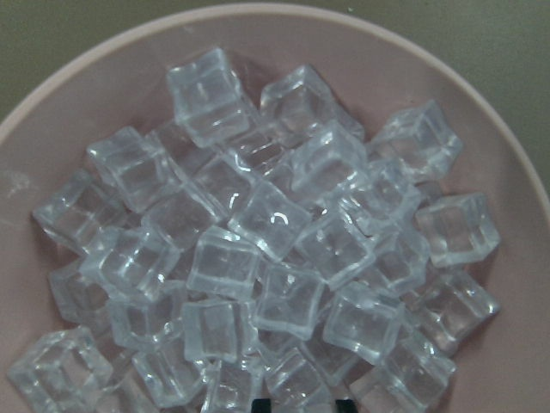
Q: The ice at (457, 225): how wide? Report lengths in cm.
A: ~2.5 centimetres
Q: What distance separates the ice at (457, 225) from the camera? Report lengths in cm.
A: ~15.8 centimetres
